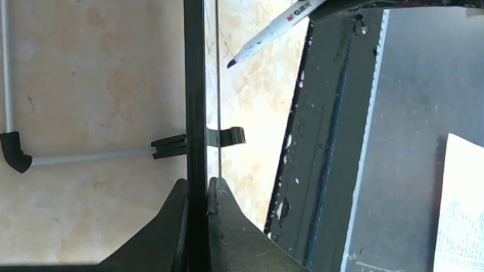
Input: how far is the white marker at (303, 8) in front of gripper along the direction its pointing
Round it.
Output: about 5 inches
Input: My fingers vs the white marker at (303, 8): how far apart, left to right? Round it.
Output: 2 inches right
